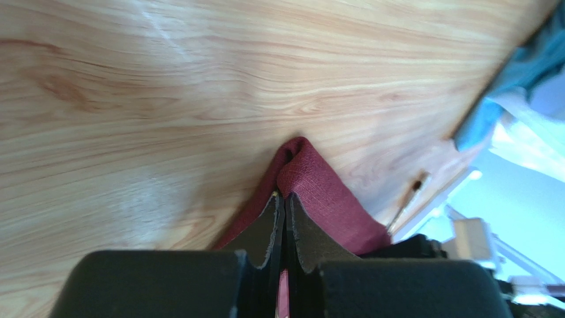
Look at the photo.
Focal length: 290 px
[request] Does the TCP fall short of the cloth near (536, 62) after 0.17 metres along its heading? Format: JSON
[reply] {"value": true}
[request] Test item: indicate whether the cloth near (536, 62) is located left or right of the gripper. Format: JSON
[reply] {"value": "right"}
